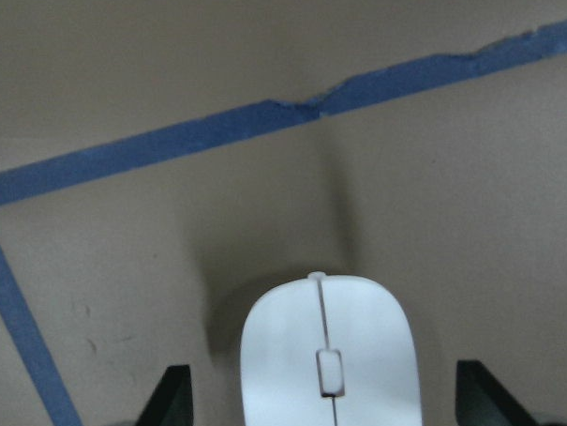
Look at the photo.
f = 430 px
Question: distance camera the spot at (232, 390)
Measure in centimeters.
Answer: about 16 cm

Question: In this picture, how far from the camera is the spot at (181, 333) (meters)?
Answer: about 0.16 m

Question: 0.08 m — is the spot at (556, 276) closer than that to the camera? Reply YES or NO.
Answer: NO

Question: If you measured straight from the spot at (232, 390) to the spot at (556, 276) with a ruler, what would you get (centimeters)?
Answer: about 13 cm

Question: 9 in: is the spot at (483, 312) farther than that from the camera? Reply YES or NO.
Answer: NO

